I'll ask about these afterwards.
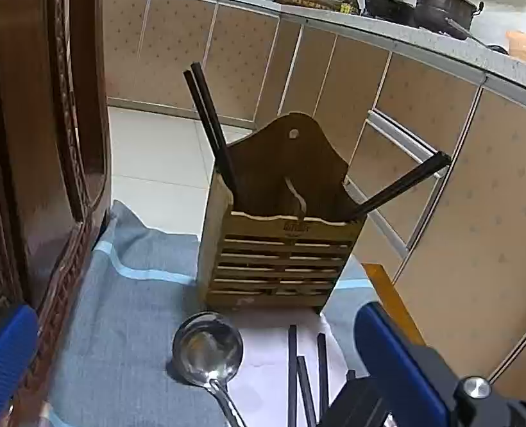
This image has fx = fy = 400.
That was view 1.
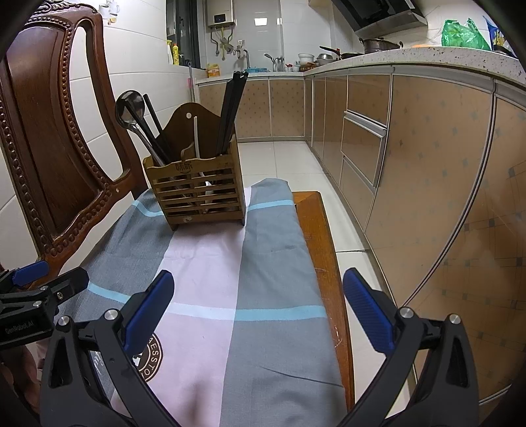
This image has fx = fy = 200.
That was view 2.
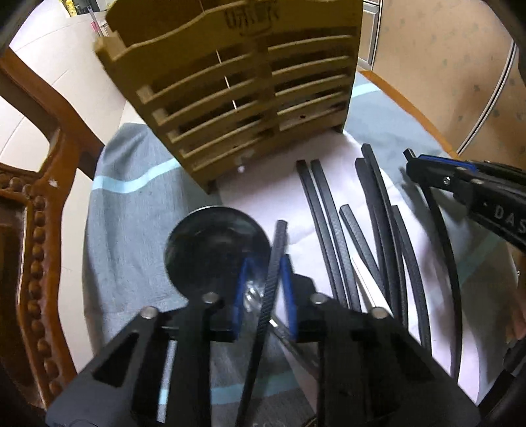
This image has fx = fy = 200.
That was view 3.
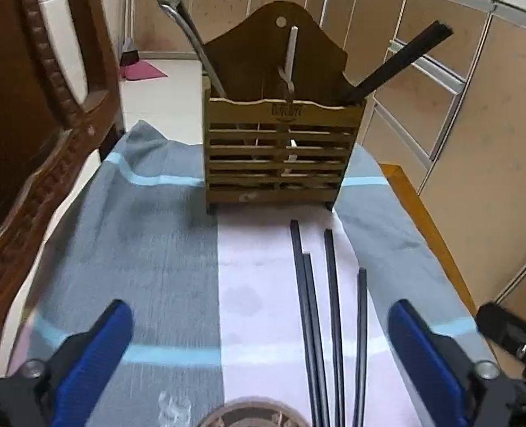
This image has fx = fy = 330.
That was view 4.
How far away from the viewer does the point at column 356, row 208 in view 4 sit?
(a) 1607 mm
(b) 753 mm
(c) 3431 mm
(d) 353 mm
(d)

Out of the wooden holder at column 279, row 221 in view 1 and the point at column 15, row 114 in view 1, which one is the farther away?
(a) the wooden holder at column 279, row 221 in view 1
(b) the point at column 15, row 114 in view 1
(a)

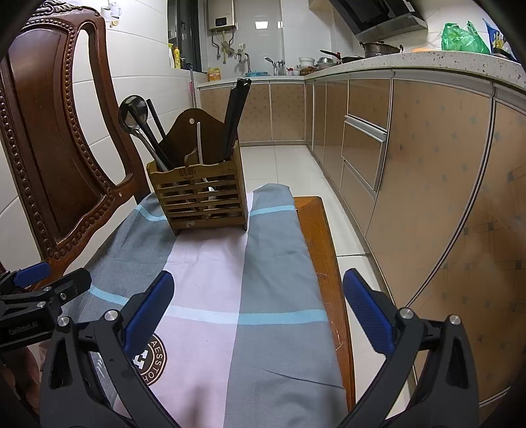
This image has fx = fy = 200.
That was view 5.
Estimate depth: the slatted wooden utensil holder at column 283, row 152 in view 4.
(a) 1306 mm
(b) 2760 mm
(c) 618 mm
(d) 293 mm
(d)

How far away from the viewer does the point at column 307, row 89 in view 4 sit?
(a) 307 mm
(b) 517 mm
(a)

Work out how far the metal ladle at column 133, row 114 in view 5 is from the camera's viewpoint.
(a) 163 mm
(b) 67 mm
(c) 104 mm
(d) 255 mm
(d)

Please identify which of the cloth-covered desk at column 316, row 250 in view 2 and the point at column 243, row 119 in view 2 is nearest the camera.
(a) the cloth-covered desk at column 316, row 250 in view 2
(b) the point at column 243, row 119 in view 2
(a)

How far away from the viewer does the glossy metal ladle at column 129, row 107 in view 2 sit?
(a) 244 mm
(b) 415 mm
(a)

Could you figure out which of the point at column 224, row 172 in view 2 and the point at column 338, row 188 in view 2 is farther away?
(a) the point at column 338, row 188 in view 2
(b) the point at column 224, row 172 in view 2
(a)

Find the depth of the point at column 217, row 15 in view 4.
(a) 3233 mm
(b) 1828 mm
(b)

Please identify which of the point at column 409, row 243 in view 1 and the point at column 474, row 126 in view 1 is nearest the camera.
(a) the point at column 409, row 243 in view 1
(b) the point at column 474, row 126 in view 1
(b)

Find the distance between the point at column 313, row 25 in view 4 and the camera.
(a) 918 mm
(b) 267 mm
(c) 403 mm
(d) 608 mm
(b)

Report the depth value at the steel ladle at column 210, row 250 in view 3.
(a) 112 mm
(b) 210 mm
(a)

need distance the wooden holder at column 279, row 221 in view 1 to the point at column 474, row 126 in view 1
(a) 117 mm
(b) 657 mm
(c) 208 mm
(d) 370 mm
(b)

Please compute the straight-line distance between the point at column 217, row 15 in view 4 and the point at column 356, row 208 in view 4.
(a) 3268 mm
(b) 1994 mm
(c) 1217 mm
(b)

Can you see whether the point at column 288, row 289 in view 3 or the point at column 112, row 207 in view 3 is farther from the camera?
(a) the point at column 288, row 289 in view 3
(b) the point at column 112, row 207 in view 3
(b)

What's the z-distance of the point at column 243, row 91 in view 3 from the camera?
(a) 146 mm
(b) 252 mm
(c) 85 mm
(c)

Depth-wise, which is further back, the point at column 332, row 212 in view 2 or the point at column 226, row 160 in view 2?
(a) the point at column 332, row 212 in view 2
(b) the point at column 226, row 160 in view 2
(a)

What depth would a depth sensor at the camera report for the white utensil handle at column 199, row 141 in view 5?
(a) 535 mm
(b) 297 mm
(b)

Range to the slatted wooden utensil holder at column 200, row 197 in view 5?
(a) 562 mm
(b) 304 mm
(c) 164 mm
(b)

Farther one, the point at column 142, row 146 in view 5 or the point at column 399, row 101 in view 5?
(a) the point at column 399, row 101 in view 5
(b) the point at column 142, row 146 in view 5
(b)

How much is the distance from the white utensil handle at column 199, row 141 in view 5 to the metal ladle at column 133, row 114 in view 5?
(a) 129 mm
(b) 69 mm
(a)

